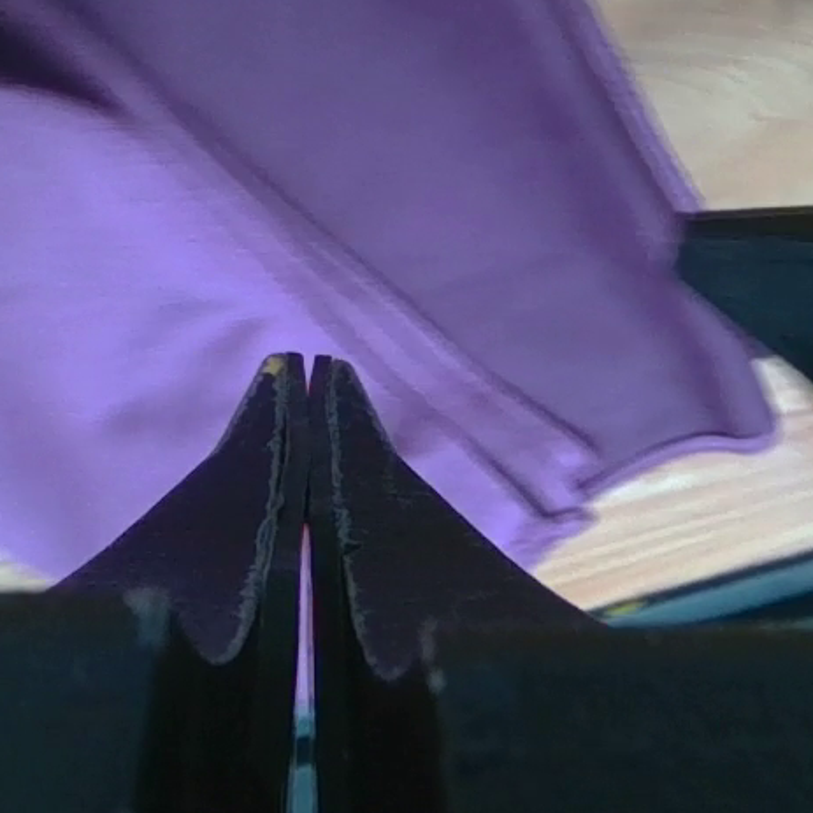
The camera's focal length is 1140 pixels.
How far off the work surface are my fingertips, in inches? approximately 2.6 in
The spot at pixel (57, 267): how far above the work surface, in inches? approximately 0.0 in
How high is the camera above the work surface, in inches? approximately 6.7 in
